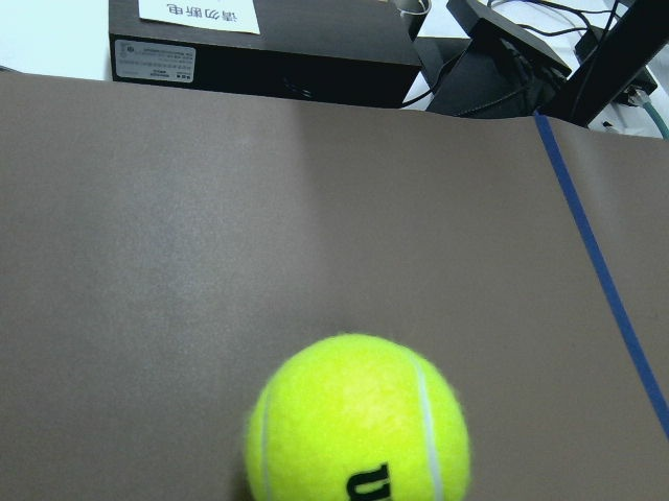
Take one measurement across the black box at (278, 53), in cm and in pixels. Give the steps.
Physical size ~ 21.6 cm
Opposite edges: (111, 53), (415, 53)
Size in the image = 415 - 111 = 304 px
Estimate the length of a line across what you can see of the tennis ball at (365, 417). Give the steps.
Physical size ~ 6.5 cm
Opposite edges: (250, 417), (462, 417)
Size in the image = 462 - 250 = 212 px
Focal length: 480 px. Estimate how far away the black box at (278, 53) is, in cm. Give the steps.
Distance from the camera = focal length * physical size / size in the image = 480 * 21.6 / 304 = 34.1 cm
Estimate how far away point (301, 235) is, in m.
0.23
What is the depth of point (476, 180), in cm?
29.2
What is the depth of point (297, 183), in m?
0.25
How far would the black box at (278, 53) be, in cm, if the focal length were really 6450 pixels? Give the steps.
Distance from the camera = focal length * physical size / size in the image = 6450 * 21.6 / 304 = 458.3 cm
